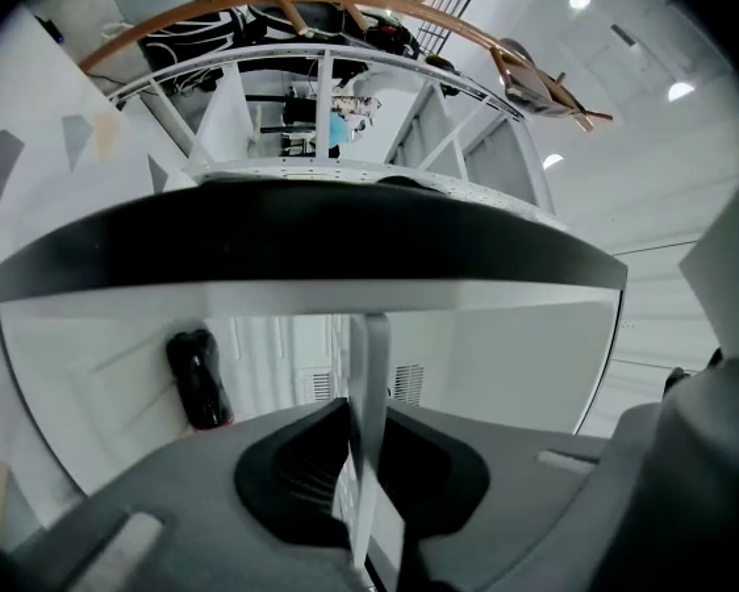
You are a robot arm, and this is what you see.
How far into the scene is the shelf seen at (317, 170), counting from the camera? Reply in plain English.
Roughly 398 mm from the viewpoint.

is point (445, 186) nearer to camera compared to point (455, 391)
(Y/N)
N.

Need the camera-distance difference: point (261, 380) minus point (195, 328). Reply in plain English.
By about 52 mm.

What's nearer the camera in this picture, point (304, 321) or point (476, 136)? Reply in plain English.
Looks like point (304, 321).

distance from camera to point (463, 404)? Reply in plain English.
The camera is 265 mm from point (463, 404).

How much is the distance from the shelf seen at (317, 170) to point (463, 404)? Reply in plain English.
Around 535 mm, point to point.

